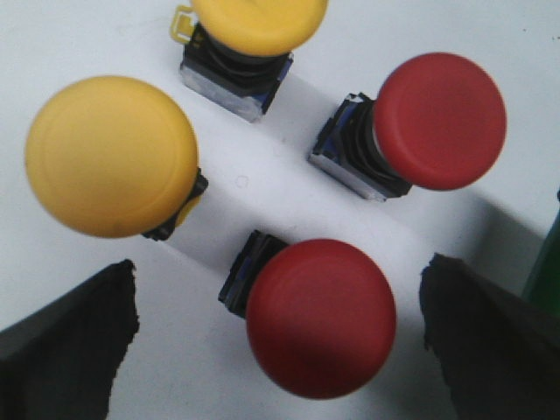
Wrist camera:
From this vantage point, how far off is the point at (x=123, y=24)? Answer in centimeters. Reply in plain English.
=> Looking through the camera, the point at (x=123, y=24) is about 17.7 centimeters away.
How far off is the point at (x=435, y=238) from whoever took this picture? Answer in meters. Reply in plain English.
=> From where the picture was taken, the point at (x=435, y=238) is about 0.195 meters away.
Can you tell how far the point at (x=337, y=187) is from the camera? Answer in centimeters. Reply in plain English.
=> From where the picture was taken, the point at (x=337, y=187) is about 18.8 centimeters away.
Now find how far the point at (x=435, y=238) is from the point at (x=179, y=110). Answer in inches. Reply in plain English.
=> Taking depth into account, the point at (x=179, y=110) and the point at (x=435, y=238) are 5.4 inches apart.
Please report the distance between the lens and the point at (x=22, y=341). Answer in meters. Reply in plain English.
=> Seen from the camera, the point at (x=22, y=341) lies at a depth of 0.067 meters.
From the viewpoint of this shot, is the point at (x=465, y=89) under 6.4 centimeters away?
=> No.
